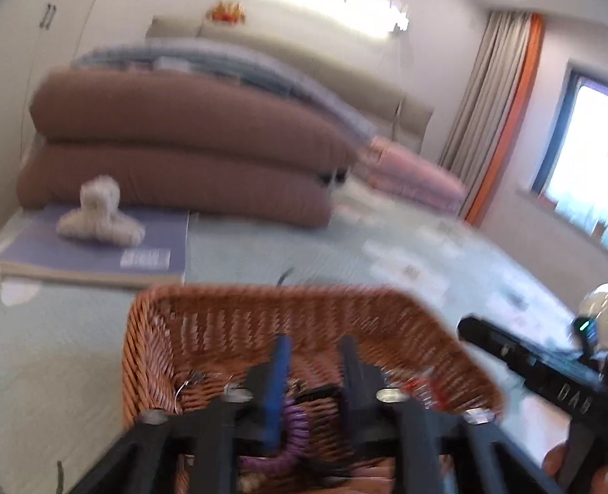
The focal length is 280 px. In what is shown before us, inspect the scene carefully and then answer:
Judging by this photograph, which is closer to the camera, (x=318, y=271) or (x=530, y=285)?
(x=318, y=271)

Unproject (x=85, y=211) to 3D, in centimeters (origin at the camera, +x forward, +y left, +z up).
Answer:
(26.5, 26.9, 5.0)

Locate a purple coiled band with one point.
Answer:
[294, 431]

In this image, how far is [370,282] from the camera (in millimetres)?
438

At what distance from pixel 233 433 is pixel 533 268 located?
207.8 cm

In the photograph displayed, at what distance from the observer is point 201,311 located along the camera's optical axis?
0.675 feet

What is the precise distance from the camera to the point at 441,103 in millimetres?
1857

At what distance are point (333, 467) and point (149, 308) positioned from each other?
0.541 feet

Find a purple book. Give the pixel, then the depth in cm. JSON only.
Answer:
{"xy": [97, 254], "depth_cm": 26.7}

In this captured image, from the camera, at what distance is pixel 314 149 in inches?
19.45

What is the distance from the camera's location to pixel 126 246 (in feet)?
0.976

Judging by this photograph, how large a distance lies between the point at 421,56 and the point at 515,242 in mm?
1534

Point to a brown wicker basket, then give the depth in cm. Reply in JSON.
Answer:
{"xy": [251, 317], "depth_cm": 22.5}

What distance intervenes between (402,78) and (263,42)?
1.042m

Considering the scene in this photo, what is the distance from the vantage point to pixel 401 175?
1186mm

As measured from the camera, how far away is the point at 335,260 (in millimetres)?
471

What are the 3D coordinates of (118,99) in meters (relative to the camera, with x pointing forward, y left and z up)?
(0.307, 0.277, 0.226)

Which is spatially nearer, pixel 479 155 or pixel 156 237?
pixel 156 237

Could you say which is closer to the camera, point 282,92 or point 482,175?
point 282,92

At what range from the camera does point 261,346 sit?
0.766 feet
